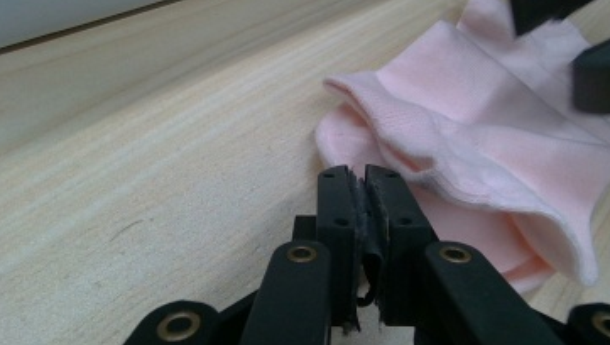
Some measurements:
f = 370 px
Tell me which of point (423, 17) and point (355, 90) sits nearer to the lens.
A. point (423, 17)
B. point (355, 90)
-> B
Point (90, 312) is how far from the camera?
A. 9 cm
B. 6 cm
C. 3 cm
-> A
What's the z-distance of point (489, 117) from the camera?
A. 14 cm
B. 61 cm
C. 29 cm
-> A
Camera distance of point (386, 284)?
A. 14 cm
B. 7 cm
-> B
